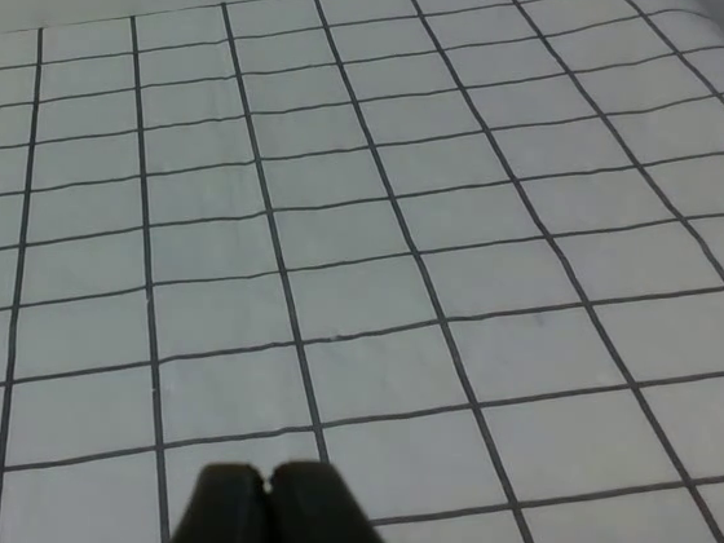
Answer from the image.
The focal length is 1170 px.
1. How far from the surface at [172, 269] is the surface at [679, 440], in inches? Reply in plain English.
The surface at [679, 440] and the surface at [172, 269] are 7.1 inches apart.
2. Depth reading at the surface at [679, 440], in inches? Reply in plain English.
The camera is separated from the surface at [679, 440] by 13.5 inches.
3. From this vantage point, how far off is the surface at [26, 17], in inches? Reply in plain English.
The surface at [26, 17] sits 23.3 inches from the camera.
4. Between the surface at [272, 235] and the surface at [255, 131], which is nearer the lens? Reply in plain English.
Of the surface at [255, 131] and the surface at [272, 235], the one in front from the camera's view is the surface at [272, 235].
